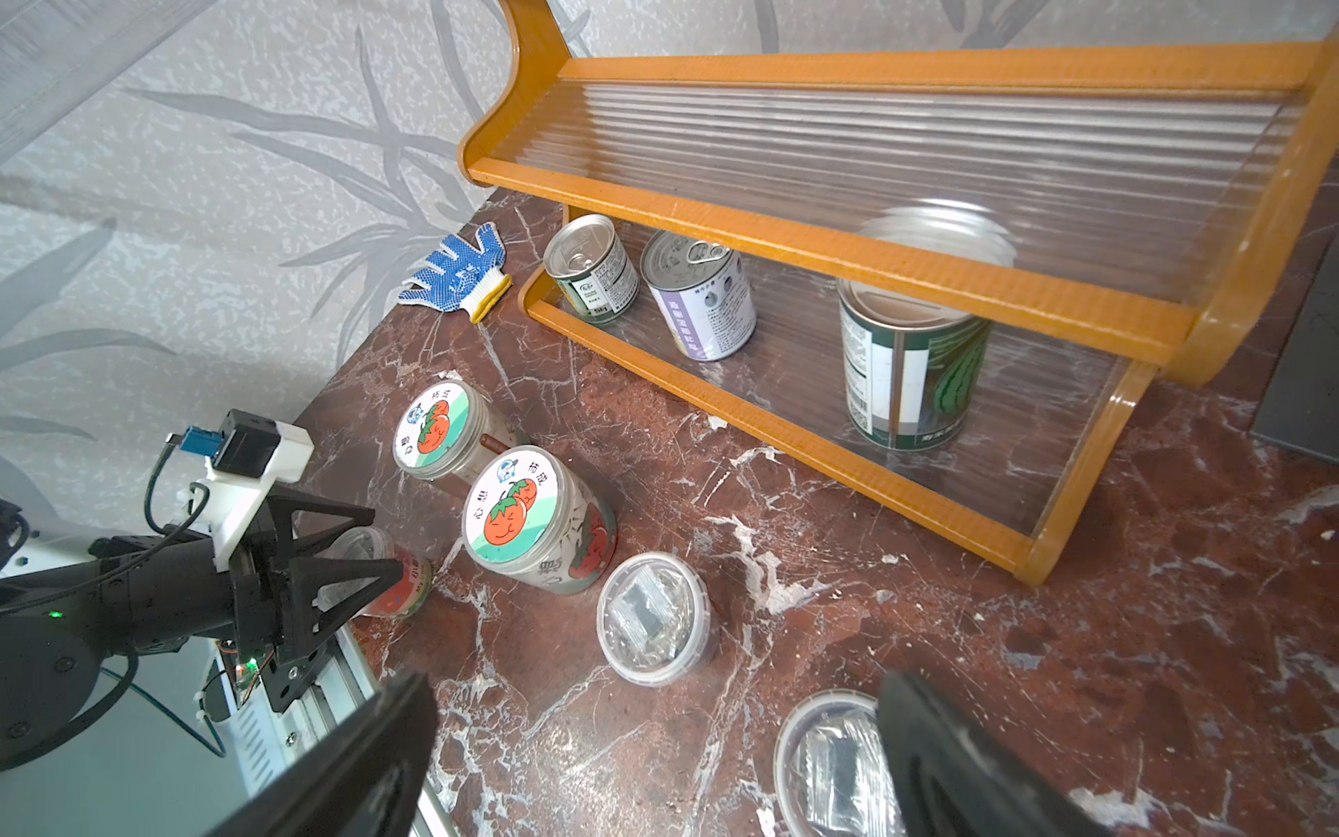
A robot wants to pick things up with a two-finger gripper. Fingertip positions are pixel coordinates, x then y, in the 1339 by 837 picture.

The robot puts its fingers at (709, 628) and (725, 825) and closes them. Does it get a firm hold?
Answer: No

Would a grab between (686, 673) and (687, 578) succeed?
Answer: No

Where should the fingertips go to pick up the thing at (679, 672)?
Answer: [[642, 702], [694, 552]]

